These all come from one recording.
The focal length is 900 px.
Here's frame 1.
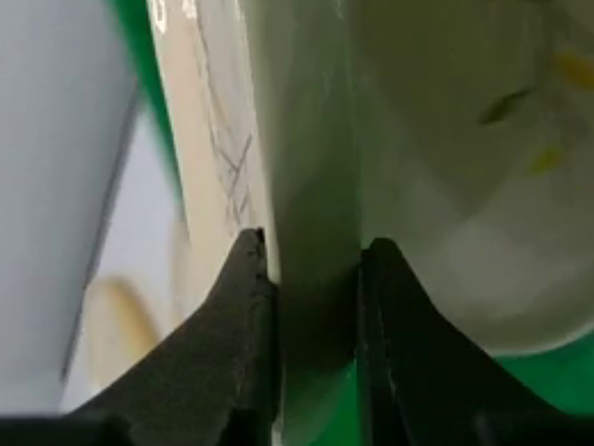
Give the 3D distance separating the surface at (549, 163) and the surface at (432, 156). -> In the real scene, the surface at (549, 163) and the surface at (432, 156) are separated by 3.8 centimeters, point to point.
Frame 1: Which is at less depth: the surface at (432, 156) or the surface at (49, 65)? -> Of the surface at (432, 156) and the surface at (49, 65), the shallower in depth is the surface at (432, 156).
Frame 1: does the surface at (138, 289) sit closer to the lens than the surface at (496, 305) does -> no
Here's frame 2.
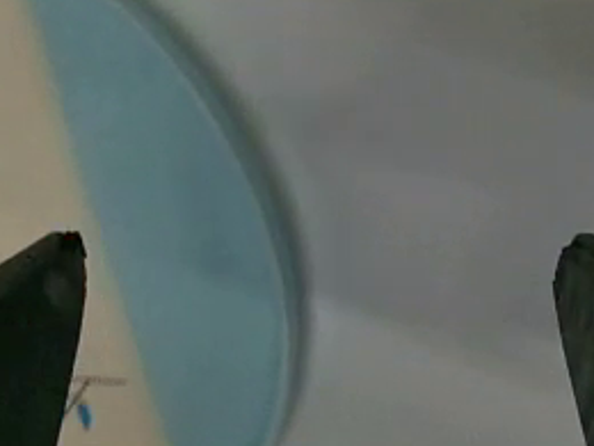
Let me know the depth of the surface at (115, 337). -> The depth of the surface at (115, 337) is 28.6 centimeters.
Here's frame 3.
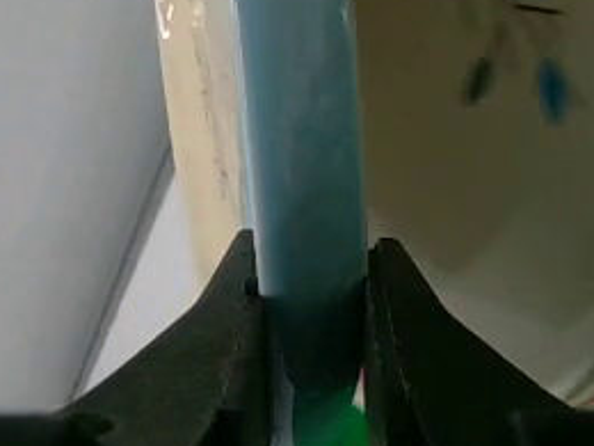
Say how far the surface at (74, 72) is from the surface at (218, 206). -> Taking depth into account, the surface at (74, 72) and the surface at (218, 206) are 33.3 centimeters apart.
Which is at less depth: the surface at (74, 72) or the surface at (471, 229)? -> When the surface at (74, 72) and the surface at (471, 229) are compared by distance to the camera, the closer is the surface at (471, 229).
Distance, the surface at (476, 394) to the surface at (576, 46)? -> The surface at (476, 394) and the surface at (576, 46) sit about 10.3 centimeters from each other.
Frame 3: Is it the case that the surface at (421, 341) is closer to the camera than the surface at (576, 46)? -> yes
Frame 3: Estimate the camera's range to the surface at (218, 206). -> By my estimate, the surface at (218, 206) is 25.7 centimeters from the camera.
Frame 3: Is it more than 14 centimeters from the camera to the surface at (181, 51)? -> yes
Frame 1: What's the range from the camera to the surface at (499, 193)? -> The distance from the camera to the surface at (499, 193) is 21.8 centimeters.
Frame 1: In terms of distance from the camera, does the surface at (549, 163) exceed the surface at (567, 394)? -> no
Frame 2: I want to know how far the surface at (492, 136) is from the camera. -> The surface at (492, 136) lies at roughly 19.5 centimeters from the camera.
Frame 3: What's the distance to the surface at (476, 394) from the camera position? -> Looking through the camera, the surface at (476, 394) is about 8.4 centimeters away.
